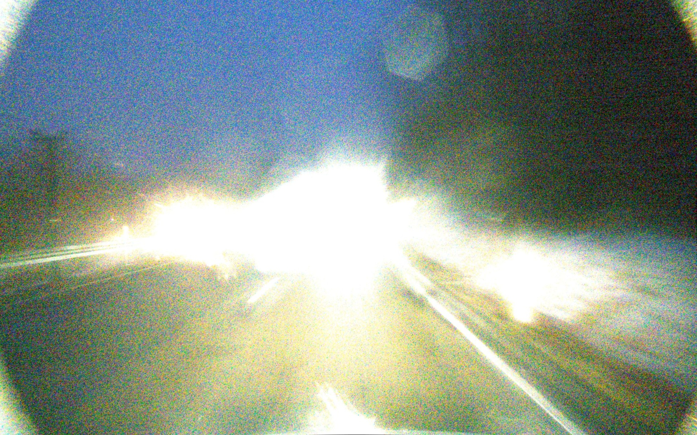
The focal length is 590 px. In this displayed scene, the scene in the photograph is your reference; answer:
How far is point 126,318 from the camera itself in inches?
342

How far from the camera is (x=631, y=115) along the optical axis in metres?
14.6

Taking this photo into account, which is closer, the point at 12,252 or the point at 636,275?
the point at 636,275

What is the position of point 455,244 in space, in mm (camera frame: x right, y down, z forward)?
(3983, 1145, 23065)

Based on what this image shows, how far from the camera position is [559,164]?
17.5 meters

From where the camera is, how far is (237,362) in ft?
20.1

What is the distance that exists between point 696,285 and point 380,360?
4202 millimetres

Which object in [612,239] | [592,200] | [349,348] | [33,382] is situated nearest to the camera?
[33,382]

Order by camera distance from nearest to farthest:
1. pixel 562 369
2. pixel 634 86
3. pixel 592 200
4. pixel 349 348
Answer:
pixel 562 369 < pixel 349 348 < pixel 634 86 < pixel 592 200

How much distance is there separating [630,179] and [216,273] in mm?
9996

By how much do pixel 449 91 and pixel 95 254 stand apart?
20.8m

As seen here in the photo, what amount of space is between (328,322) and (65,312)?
4.04m

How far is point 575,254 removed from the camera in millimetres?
11586

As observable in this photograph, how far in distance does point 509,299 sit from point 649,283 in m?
1.95

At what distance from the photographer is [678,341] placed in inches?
251

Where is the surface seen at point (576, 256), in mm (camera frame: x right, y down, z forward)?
(4368, 802, 11528)

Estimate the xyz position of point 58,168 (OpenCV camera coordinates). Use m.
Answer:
(-10.26, -1.52, 20.35)

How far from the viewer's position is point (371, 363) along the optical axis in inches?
255

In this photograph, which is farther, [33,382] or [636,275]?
[636,275]

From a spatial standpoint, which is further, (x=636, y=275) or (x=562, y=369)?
(x=636, y=275)

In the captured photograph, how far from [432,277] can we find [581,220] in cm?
465

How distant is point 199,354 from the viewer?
6.53m

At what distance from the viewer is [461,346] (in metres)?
7.24
